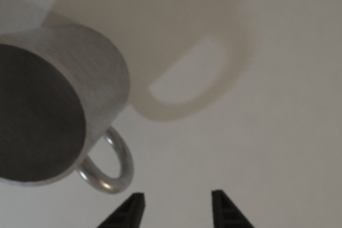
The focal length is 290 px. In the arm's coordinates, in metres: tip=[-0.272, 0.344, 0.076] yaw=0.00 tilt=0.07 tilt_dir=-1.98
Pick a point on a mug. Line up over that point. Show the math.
Mug: at (34, 105)
Where the gripper would land: (192, 95)
Error right in the picture ≈ -0.121 m
Error up in the picture ≈ -0.002 m
Picture right, in the arm's axes = (cos(yaw), sin(yaw)) = (cos(0.00), sin(0.00)) = (1.000, 0.000)
Picture up, in the arm's axes = (-sin(yaw), cos(yaw)) = (0.000, 1.000)
Move = error right × picture right + error up × picture up = -0.121 × (1.000, 0.000) + (-0.002) × (0.000, 1.000) = (-0.121, -0.002) m
New position = tip + move = (-0.272, 0.344) + (-0.121, -0.002) = (-0.393, 0.342) m
Distance to move = √((-0.121)² + (-0.002)²) = 0.121 m
Lined up before moving (within 0.02 m)? 0.121 ≥ 0.02, so no
